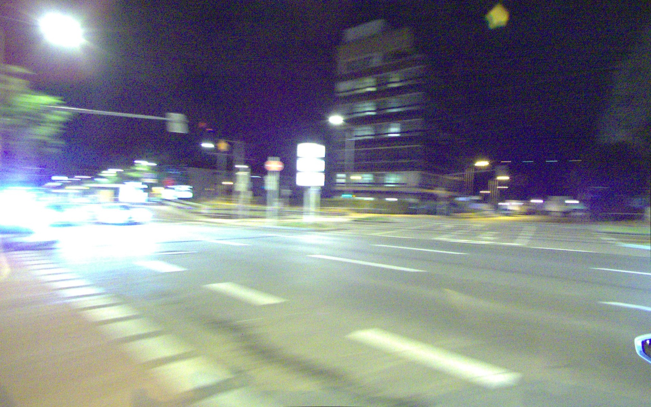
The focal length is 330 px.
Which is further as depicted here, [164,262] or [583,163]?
[583,163]

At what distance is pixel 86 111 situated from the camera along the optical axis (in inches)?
596

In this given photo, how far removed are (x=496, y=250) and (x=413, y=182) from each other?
4248 cm

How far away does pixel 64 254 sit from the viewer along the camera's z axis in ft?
26.5

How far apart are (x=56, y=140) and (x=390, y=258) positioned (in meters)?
27.3

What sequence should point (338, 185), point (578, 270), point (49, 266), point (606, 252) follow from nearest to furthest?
point (49, 266)
point (578, 270)
point (606, 252)
point (338, 185)

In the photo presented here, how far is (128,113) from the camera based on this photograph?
16400 mm

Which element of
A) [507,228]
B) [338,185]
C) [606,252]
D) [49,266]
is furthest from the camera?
[338,185]

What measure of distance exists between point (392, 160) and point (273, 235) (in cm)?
4252

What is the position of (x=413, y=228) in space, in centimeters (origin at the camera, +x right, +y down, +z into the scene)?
(453, 115, 1768)

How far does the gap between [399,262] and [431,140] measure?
1932 inches

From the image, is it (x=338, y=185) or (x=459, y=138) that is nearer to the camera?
(x=338, y=185)

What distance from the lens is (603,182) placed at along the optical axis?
37.0m

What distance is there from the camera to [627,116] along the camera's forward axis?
153 feet

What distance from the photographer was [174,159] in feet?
259

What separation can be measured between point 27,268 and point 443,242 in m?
11.0

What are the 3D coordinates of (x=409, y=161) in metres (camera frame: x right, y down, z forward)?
(12.34, -6.43, 50.49)

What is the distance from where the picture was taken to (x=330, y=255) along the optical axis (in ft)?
28.0

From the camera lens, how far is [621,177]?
35.7 m

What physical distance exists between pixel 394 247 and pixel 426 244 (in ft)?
4.81

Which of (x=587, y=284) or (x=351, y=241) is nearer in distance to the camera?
(x=587, y=284)

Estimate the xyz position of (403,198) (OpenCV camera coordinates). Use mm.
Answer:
(10807, -1020, 47500)

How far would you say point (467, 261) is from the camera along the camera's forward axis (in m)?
7.97
